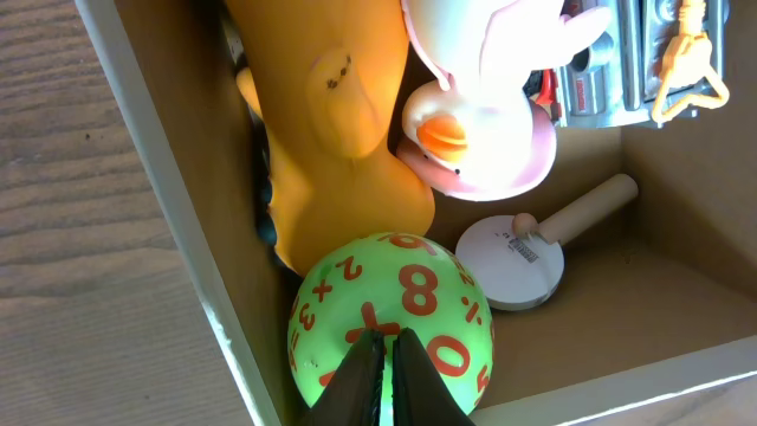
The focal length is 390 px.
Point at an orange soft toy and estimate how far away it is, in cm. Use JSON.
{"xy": [324, 46], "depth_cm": 11.2}
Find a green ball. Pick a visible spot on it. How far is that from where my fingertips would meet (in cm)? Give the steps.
Where the fingertips would meet: at (377, 349), depth ~ 9.5 cm
Green ball: at (390, 284), depth ~ 10.1 cm
Forward = object depth - fingertip depth = 10.1 - 9.5 = 0.6 cm
Right of the fingertips ~ 0.3 cm
Down from the fingertips ~ -1.5 cm
Total distance = sqrt(forward**2 + right**2 + down**2) = sqrt(0.6**2 + 0.3**2 + (-1.5)**2) = 1.6 cm
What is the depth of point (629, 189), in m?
0.187
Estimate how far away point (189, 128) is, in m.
0.101
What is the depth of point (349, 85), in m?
0.117
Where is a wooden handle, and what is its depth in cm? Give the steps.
Pixel: (613, 194)
Edge pixels: (581, 198), (596, 221)
Span in the image = sqrt((596 - 581)**2 + (221 - 198)**2) = 27 px
Real span ~ 1.4 cm
Depth = focal length * real span / span in the image = 390 * 1.4 / 27 = 20.2 cm
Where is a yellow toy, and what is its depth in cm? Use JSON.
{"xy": [687, 66], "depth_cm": 10.9}
